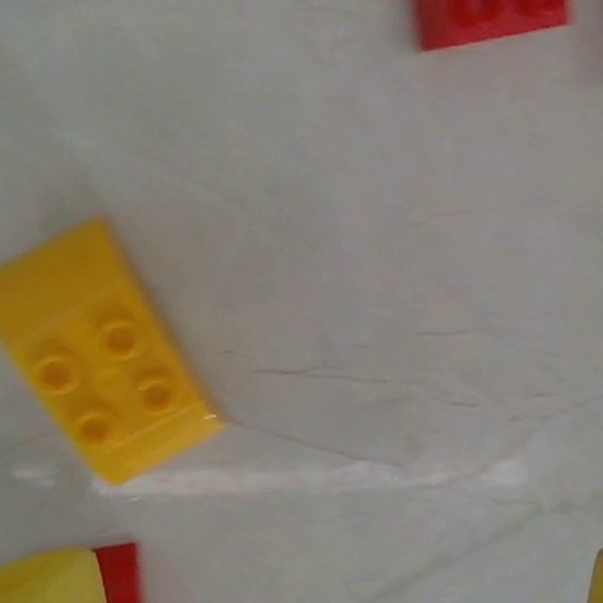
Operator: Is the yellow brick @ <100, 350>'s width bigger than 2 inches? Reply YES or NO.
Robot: NO
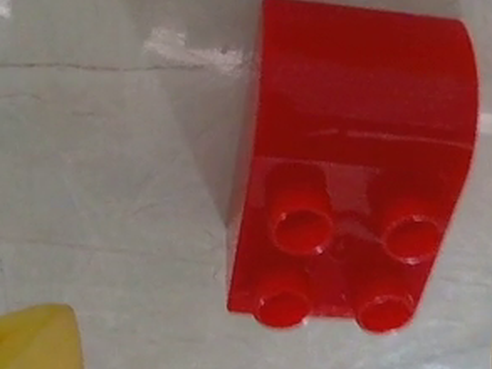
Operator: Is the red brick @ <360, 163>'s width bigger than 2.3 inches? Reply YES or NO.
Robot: NO
